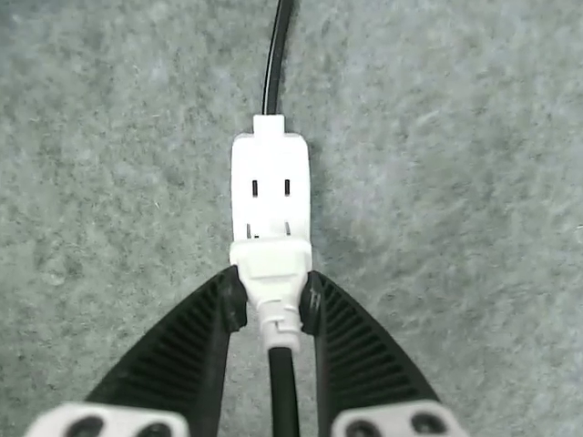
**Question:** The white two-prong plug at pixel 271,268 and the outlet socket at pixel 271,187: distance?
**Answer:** ~0.028 m

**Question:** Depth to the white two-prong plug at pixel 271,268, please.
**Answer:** ~0.130 m

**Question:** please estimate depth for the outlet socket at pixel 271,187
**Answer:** ~0.141 m

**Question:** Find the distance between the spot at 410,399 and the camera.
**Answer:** ~0.081 m

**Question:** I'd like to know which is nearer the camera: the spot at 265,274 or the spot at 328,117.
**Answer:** the spot at 265,274

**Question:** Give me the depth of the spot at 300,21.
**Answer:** ~0.157 m

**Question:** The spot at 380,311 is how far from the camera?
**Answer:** ~0.211 m

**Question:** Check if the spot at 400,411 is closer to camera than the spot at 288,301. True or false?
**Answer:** true

